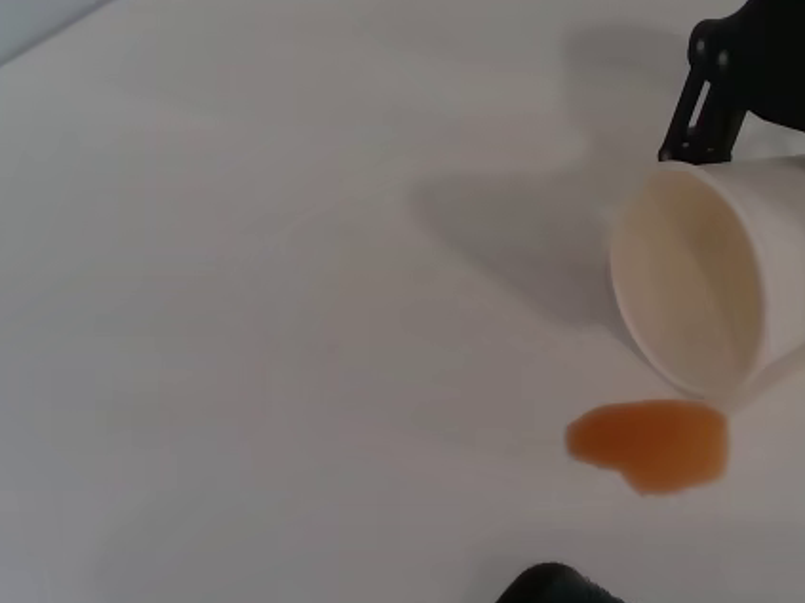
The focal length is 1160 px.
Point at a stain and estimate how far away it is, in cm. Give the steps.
Pixel: (649, 440)
Opposite edges: (566, 447), (727, 447)
Apparent size = 727 - 566 = 161 px
Physical size ≈ 4.8 cm
Distance = focal length · physical size / apparent size = 1160 · 4.8 / 161 = 34.6 cm
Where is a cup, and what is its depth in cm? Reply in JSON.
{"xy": [705, 286], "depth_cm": 35.9}
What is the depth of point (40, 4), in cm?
52.9
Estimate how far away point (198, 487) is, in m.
0.329
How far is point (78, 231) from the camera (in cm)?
42.3
